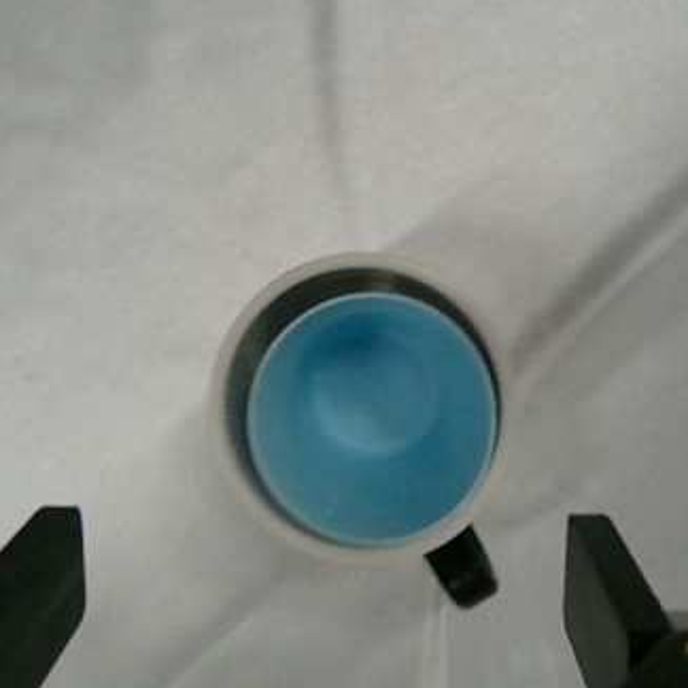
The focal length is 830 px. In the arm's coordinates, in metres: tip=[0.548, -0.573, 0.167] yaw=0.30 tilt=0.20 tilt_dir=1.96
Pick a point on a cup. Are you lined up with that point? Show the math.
Cup: pixel (372, 425)
Spot straight below the gripper: (353, 469)
Gap right in the picture ≈ 0.006 m
Gap up in the picture ≈ 0.013 m
Picture right, in the arm's axes = (cos(yaw), sin(yaw)) = (cos(0.30), sin(0.30)) = (0.955, 0.296)
Picture up, in the arm's axes = (-sin(yaw), cos(yaw)) = (-0.296, 0.955)
Move = gap right × picture right + gap up × picture up = 0.006 × (0.955, 0.296) + 0.013 × (-0.296, 0.955) = (0.002, 0.014) m
New position = tip + move = (0.548, -0.573) + (0.002, 0.014) = (0.550, -0.559) m
Length of the move = √(0.002² + 0.014²) = 0.014 m
Lined up (within 0.02 m)? 0.014 < 0.02, so yes
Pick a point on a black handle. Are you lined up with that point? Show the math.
Black handle: pixel (461, 574)
Spot straight below the gripper: (353, 469)
Gap right in the picture ≈ 0.034 m
Gap up in the picture ≈ -0.035 m
Picture right, in the arm's axes = (cos(yaw), sin(yaw)) = (cos(0.30), sin(0.30)) = (0.955, 0.296)
Picture up, in the arm's axes = (-sin(yaw), cos(yaw)) = (-0.296, 0.955)
Move = gap right × picture right + gap up × picture up = 0.034 × (0.955, 0.296) + (-0.035) × (-0.296, 0.955) = (0.043, -0.023) m
New position = tip + move = (0.548, -0.573) + (0.043, -0.023) = (0.591, -0.596) m
Length of the move = √(0.043² + (-0.023)²) = 0.049 m
Lined up (within 0.02 m)? 0.049 ≥ 0.02, so no
